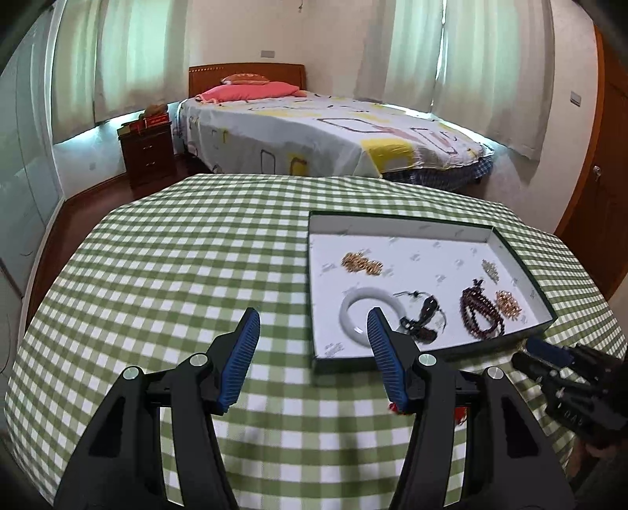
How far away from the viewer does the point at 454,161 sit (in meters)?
0.90

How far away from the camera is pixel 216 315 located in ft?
0.74

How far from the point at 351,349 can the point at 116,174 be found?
248.6cm

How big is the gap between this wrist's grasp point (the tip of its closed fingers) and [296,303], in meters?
0.12

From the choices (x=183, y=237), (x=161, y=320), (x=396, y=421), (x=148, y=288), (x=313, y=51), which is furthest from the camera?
(x=313, y=51)

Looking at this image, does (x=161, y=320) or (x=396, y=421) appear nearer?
(x=396, y=421)

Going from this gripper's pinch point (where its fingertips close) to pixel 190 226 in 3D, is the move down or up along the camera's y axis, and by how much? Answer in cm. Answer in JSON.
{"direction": "up", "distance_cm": 7.7}

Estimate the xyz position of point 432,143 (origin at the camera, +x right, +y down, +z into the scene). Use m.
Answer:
(0.508, -0.475, 0.877)

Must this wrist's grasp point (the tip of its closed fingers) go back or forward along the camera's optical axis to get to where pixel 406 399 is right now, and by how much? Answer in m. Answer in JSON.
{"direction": "back", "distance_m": 0.069}

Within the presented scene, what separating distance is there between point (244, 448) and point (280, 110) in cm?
111.3

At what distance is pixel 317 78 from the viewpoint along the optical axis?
7.306 feet

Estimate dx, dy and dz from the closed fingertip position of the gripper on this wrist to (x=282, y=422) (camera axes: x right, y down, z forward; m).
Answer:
(-0.025, 0.097, 0.023)

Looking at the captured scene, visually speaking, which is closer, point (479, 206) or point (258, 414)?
point (258, 414)

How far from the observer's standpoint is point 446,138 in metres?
1.05

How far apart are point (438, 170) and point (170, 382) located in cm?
98.9

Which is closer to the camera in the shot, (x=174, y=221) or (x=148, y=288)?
(x=148, y=288)

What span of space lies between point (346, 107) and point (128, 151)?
1.65m

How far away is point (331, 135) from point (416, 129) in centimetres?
64.4

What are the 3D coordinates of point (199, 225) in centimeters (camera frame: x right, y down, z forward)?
(-17.7, -4.4, 34.4)

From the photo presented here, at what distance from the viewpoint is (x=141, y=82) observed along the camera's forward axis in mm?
1260

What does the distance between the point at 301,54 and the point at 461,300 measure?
121.44 inches

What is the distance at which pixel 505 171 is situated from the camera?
4.141 feet

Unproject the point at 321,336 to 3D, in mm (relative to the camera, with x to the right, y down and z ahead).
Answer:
(6, 77, 217)

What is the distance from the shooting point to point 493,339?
0.17 metres

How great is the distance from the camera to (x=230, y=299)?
0.24 metres

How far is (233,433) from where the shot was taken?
14.1 cm

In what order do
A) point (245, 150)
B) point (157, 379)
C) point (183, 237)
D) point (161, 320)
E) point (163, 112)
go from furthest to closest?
point (163, 112)
point (245, 150)
point (183, 237)
point (161, 320)
point (157, 379)
